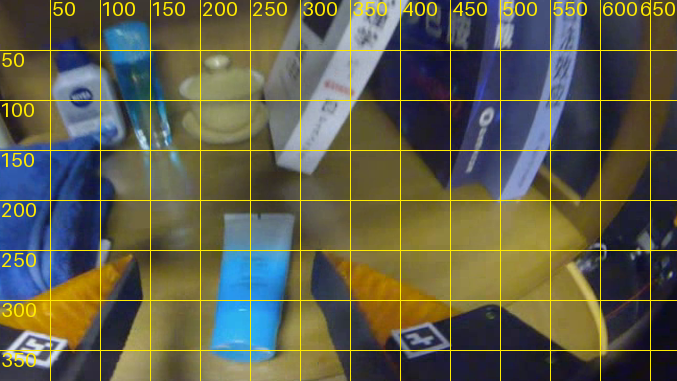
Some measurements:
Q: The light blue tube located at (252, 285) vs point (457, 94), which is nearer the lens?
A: The light blue tube located at (252, 285).
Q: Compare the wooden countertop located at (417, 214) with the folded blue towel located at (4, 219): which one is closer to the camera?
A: The folded blue towel.
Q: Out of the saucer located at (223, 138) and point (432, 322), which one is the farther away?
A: The saucer located at (223, 138).
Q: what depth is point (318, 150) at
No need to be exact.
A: 0.27 m.
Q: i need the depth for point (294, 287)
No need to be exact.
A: 0.20 m.
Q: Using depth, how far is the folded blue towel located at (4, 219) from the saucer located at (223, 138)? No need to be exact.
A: 0.21 m.
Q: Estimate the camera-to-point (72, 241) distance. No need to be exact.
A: 0.15 m.
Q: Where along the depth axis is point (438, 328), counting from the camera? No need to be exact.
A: 0.09 m.
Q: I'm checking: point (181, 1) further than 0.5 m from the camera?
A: No.
